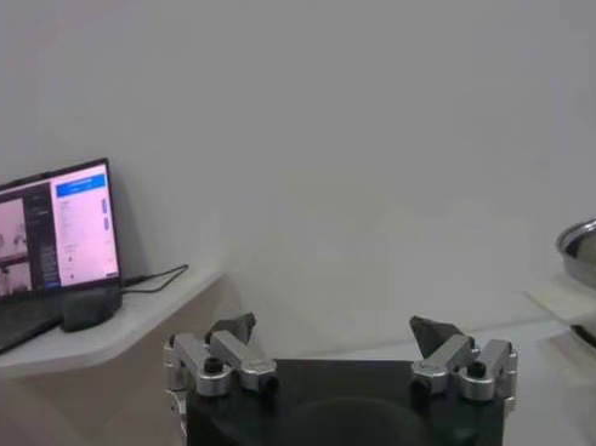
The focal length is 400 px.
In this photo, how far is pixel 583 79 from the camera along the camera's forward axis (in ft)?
1.98

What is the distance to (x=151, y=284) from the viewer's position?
28.71 inches

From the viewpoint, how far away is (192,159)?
0.76 metres

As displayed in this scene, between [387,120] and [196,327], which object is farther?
[196,327]

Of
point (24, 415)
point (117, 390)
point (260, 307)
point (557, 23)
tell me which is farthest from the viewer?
point (24, 415)

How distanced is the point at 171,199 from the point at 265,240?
20.0 centimetres

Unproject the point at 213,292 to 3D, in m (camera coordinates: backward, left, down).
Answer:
(-0.788, 0.165, 0.136)

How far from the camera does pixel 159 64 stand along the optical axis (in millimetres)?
750

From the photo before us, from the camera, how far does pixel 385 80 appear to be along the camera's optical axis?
0.67 m

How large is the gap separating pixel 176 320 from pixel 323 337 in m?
0.30

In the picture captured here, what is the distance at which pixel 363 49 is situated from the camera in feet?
2.19

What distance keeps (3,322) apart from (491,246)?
2.648ft

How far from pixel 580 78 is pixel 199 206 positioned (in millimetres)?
684

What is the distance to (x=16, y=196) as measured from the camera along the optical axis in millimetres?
820

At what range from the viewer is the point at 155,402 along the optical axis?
0.85 m

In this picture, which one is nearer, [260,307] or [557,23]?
[557,23]

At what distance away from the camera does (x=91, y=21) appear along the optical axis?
76.7 cm

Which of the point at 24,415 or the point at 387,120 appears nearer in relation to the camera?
the point at 387,120

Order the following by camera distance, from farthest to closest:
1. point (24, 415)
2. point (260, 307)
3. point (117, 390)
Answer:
point (24, 415), point (117, 390), point (260, 307)

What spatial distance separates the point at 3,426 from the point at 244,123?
906 mm

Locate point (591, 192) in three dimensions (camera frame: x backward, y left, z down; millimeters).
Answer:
(-619, -477, -50)

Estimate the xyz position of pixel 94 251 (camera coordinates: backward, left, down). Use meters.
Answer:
(-0.763, 0.381, 0.054)

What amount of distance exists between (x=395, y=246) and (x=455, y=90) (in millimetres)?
281
